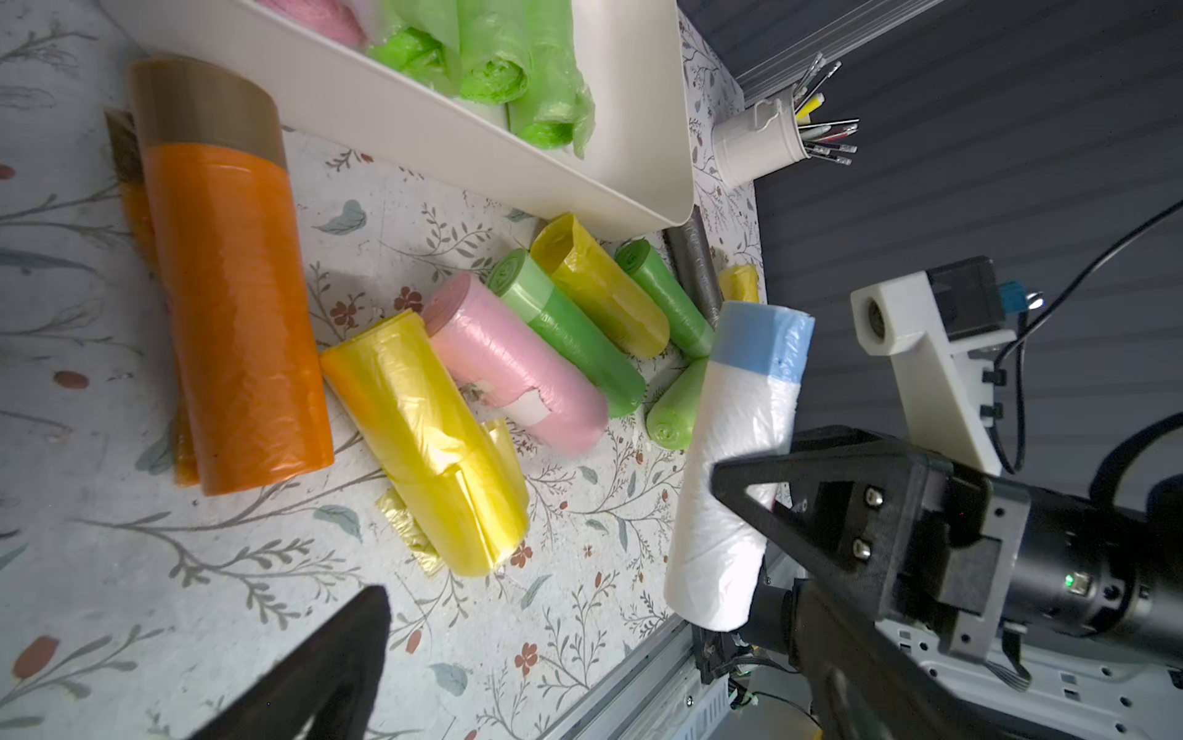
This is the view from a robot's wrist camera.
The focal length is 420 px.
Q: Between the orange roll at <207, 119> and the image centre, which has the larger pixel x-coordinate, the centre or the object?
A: The centre
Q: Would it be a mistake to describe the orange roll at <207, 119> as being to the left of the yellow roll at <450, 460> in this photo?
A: No
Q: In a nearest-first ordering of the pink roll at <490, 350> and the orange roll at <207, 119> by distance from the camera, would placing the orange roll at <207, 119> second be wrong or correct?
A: Wrong
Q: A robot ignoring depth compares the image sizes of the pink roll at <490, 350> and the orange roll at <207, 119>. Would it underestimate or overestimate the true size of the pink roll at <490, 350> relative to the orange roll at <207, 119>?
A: Underestimate
